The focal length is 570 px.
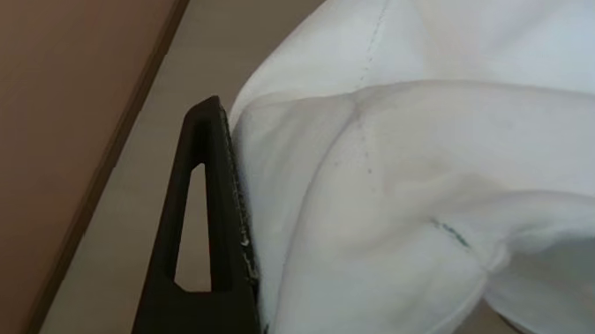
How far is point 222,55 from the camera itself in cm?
136.1

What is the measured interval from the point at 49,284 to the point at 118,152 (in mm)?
326

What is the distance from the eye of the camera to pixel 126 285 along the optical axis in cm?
112.6

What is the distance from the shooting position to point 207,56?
1.371 metres

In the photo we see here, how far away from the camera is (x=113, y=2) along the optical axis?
1.168 m

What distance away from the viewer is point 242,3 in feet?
4.673

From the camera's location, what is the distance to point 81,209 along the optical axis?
3.832 ft

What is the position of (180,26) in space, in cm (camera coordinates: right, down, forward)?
(-30.2, -36.1, 144.0)

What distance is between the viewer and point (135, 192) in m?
1.242

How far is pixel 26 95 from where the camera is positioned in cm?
98.5

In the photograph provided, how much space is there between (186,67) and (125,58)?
0.180m

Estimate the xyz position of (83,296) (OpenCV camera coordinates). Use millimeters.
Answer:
(-438, 267, 1129)

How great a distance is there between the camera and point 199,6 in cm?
146.0

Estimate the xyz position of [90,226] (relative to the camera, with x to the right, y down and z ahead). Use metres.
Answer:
(-0.461, 0.135, 1.227)
